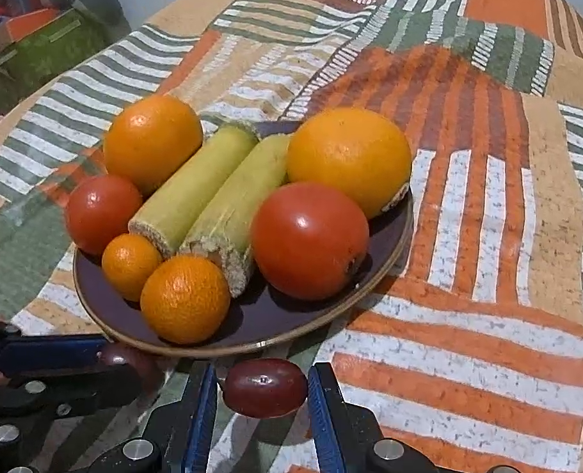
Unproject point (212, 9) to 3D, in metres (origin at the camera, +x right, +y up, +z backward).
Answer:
(-0.100, 0.312, -0.468)

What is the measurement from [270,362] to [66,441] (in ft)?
0.340

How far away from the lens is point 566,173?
21.0 cm

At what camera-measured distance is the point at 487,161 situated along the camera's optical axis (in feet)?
0.734

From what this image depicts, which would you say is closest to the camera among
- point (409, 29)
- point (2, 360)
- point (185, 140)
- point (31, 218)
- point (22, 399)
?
point (22, 399)

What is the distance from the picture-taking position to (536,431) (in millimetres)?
120

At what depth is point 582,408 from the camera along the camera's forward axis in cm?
12.0

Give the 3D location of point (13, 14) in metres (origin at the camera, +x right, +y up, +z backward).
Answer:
(-1.027, 0.903, -1.063)

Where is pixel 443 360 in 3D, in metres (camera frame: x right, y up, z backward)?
(0.062, -0.048, -0.145)

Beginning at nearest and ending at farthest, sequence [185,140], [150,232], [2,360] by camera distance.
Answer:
[2,360] → [150,232] → [185,140]

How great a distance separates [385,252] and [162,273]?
9.7 centimetres

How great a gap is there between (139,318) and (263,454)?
0.085 m

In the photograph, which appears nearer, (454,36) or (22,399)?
(22,399)

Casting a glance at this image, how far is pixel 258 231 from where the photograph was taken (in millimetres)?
162

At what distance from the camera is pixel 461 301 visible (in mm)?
171

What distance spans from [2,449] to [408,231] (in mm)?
180

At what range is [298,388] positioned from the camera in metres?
0.113

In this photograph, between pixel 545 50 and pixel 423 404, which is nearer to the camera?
pixel 423 404

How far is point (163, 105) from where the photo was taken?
0.220m

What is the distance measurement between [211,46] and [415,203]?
345 mm

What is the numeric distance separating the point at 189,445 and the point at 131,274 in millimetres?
113

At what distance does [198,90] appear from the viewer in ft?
1.225

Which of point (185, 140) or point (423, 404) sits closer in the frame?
point (423, 404)
